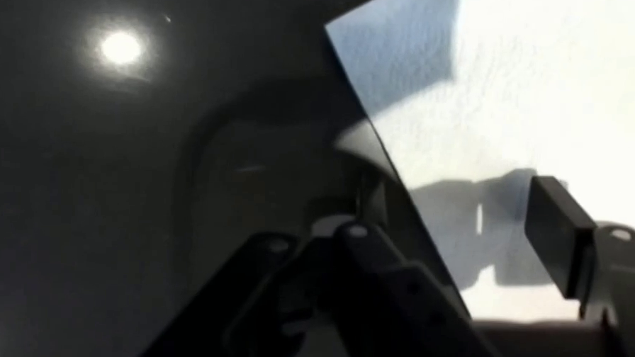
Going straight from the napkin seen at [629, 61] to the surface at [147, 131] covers 15.8 centimeters.
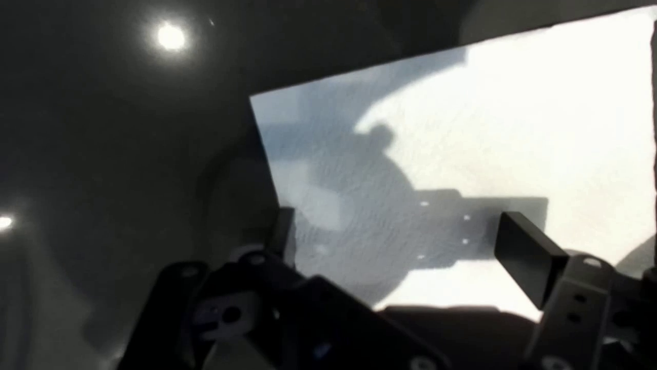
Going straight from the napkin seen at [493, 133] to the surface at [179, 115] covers 12.5 centimeters.
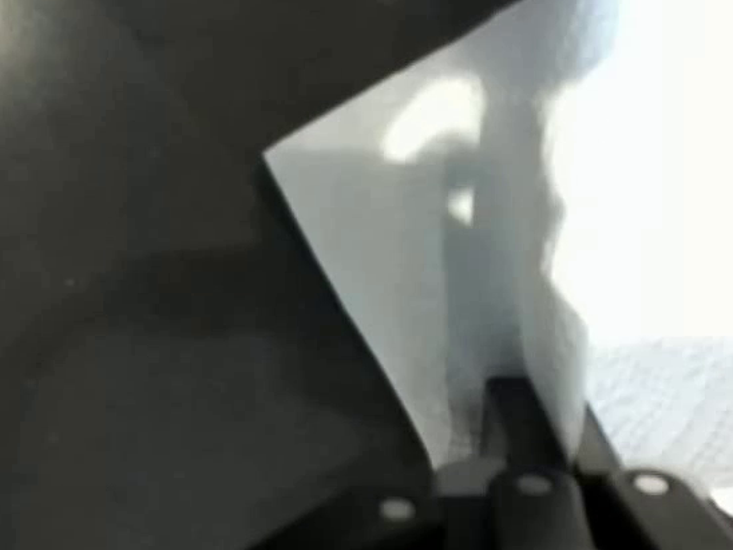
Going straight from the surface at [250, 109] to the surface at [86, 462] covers 6.5 centimeters.
